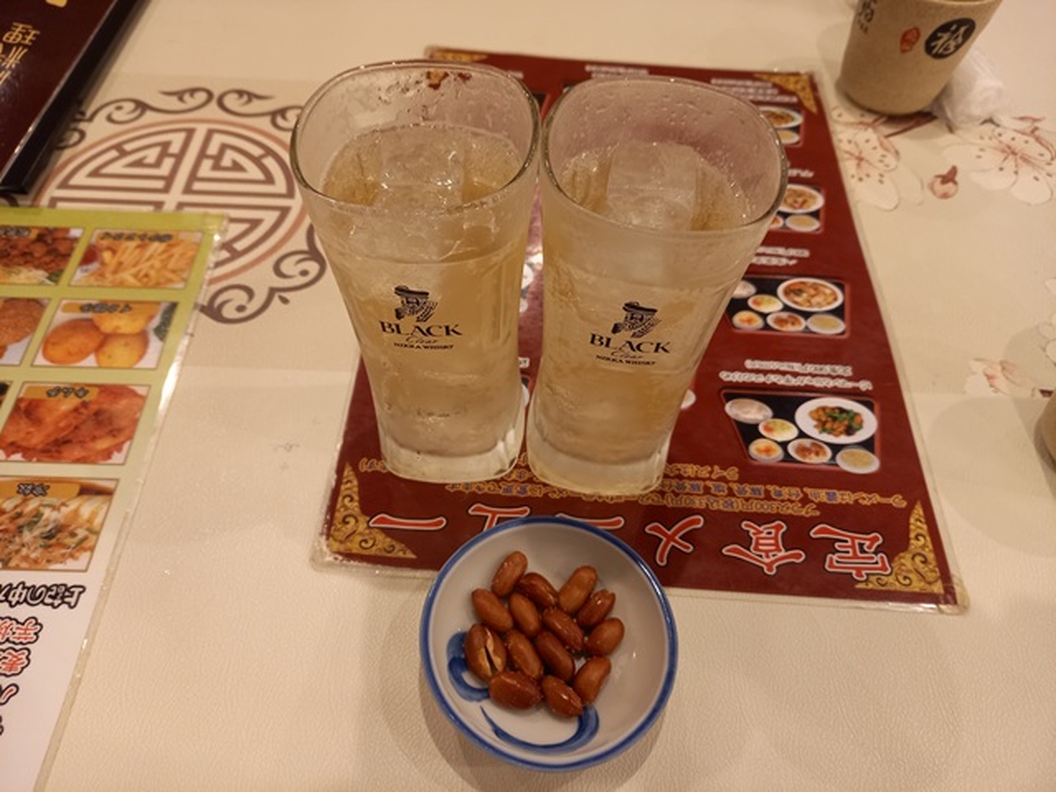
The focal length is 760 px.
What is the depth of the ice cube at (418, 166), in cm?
24.8
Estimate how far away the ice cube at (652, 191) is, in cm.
24.6
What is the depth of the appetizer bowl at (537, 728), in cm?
27.1
